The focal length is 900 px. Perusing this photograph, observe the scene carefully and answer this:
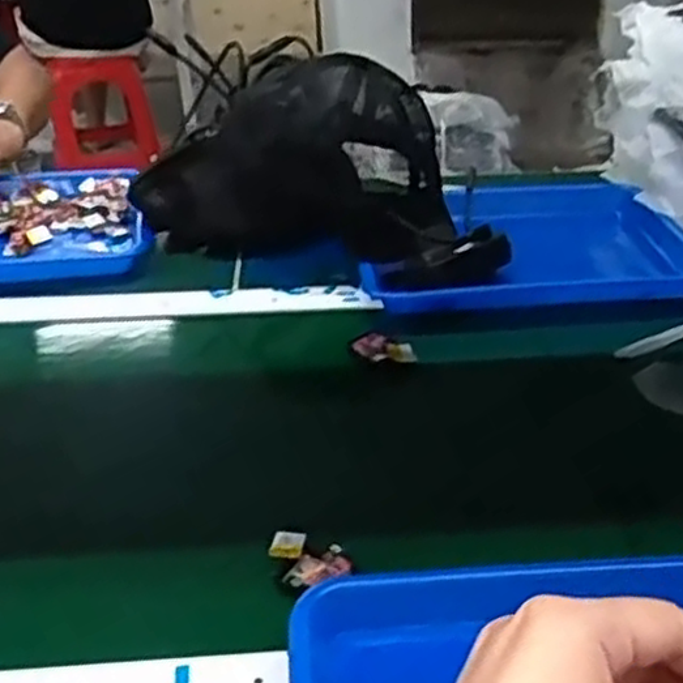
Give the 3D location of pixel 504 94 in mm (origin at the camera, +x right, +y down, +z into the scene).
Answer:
(406, -592, 2261)

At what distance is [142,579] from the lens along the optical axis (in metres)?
0.53

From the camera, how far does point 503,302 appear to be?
0.77 metres

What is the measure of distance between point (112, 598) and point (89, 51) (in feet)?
6.79

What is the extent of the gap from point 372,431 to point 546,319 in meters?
0.22

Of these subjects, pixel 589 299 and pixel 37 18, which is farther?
pixel 37 18

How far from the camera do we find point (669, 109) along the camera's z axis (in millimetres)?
825

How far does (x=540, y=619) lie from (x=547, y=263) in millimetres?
728

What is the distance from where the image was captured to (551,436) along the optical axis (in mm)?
935

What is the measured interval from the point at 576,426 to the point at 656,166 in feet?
0.88

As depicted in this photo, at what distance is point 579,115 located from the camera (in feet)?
7.18

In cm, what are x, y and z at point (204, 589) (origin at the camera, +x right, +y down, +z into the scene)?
(-8.0, 14.8, 52.4)

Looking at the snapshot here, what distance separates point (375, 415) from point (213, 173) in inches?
10.77

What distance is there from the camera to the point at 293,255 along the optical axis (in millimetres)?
846

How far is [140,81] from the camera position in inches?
97.38

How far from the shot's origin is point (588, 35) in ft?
6.85

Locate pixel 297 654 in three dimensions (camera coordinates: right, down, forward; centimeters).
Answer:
(-2.1, 15.4, 42.6)

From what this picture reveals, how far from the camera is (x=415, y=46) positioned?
2.38 meters

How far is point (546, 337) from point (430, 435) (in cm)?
17.7
